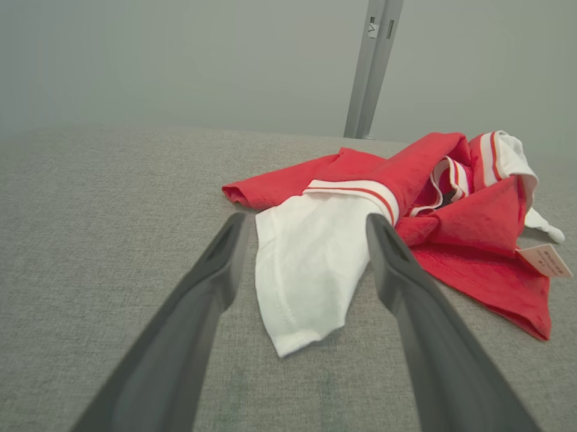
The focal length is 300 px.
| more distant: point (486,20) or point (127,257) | Point (486,20). |
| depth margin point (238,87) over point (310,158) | 0.300 m. |
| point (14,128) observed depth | 0.689 m. |
